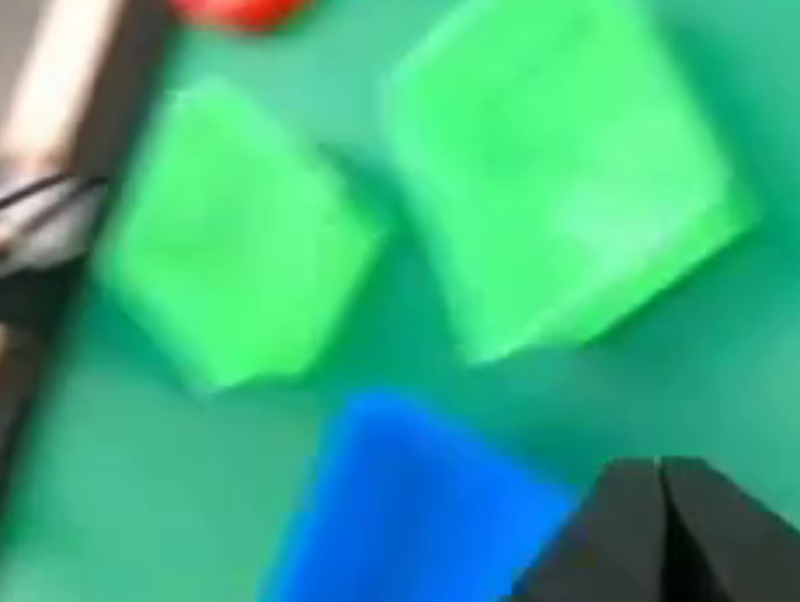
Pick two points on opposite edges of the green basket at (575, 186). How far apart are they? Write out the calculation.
Real size ≈ 14.9 cm
Edge pixels: (464, 3), (627, 315)
Size in pixels = √((627 - 464)² + (315 - 3)²) = 352 px
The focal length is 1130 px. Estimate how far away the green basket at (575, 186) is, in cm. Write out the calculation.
Depth = focal length × real size / size in pixels = 1130 × 14.9 / 352 = 47.8 cm
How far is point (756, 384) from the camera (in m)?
0.411
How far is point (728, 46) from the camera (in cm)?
45.0
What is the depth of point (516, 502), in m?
0.460
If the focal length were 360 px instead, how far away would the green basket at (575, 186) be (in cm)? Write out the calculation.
Depth = focal length × real size / size in pixels = 360 × 14.9 / 352 = 15.2 cm
